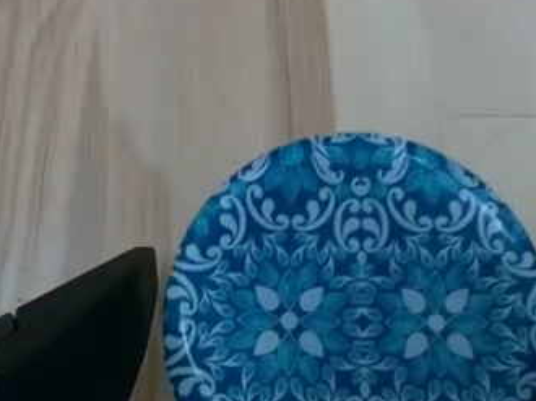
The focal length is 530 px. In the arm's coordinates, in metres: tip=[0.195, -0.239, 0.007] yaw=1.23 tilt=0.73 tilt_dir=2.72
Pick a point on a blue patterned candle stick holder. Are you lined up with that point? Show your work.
Blue patterned candle stick holder: pixel (363, 299)
Going straight down, the gripper lands at: (329, 275)
Offset right in the image ≈ 0.001 m
Offset up in the image ≈ -0.009 m
Image right, in the arm's axes = (cos(yaw), sin(yaw)) = (cos(1.23), sin(1.23)) = (0.334, 0.942)
Image up, in the arm's axes = (-sin(yaw), cos(yaw)) = (-0.942, 0.334)
Move = offset right × image right + offset up × image up = 0.001 × (0.334, 0.942) + (-0.009) × (-0.942, 0.334) = (0.009, -0.002) m
New position = tip + move = (0.195, -0.239) + (0.009, -0.002) = (0.204, -0.241) m
Distance to move = √(0.009² + (-0.002)²) = 0.009 m
Lined up (within 0.02 m)? 0.009 < 0.02, so yes
